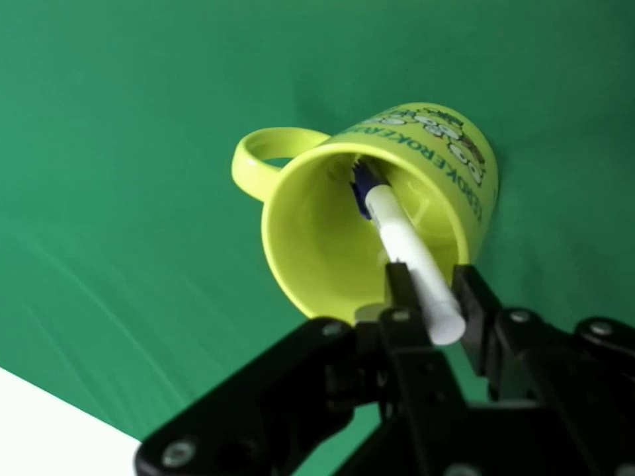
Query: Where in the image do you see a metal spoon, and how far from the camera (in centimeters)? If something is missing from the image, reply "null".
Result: null
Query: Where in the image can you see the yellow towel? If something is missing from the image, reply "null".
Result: null
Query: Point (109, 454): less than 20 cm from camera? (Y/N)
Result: N
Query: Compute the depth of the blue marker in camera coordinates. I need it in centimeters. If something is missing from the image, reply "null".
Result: approximately 18.3 cm
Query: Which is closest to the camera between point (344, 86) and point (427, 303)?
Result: point (427, 303)
